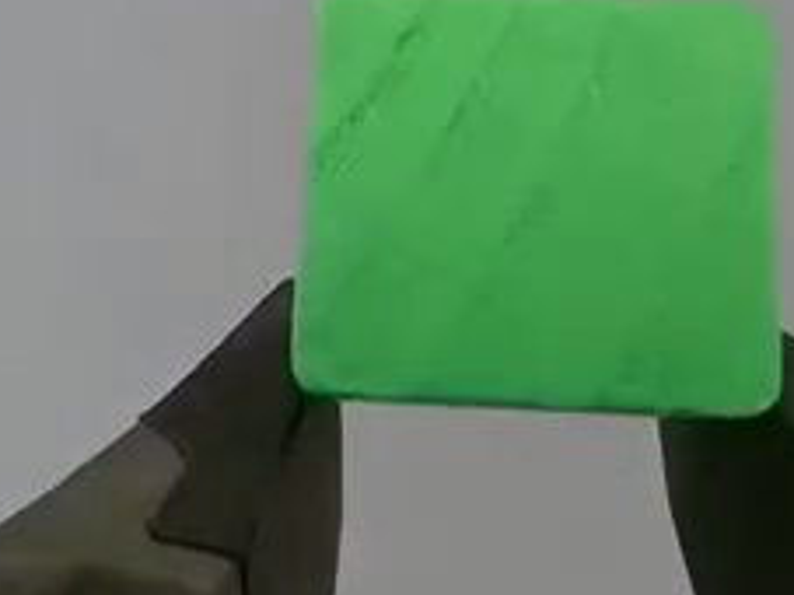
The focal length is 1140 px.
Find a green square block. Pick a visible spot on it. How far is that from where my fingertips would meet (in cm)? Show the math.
Where the fingertips would meet: pixel (506, 348), depth ≈ 11.0 cm
Green square block: pixel (536, 264), depth ≈ 7.3 cm
Forward = object depth − fingertip depth = 7.3 − 11.0 = -3.7 cm
Right of the fingertips ≈ -0.1 cm
Down from the fingertips ≈ -1.2 cm
Straight-line distance = √(forward² + right² + down²) = √((-3.7)² + (-0.1)² + (-1.2)²) = 3.9 cm
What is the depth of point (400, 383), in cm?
7.4
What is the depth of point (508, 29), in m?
0.075
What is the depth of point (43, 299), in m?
0.246
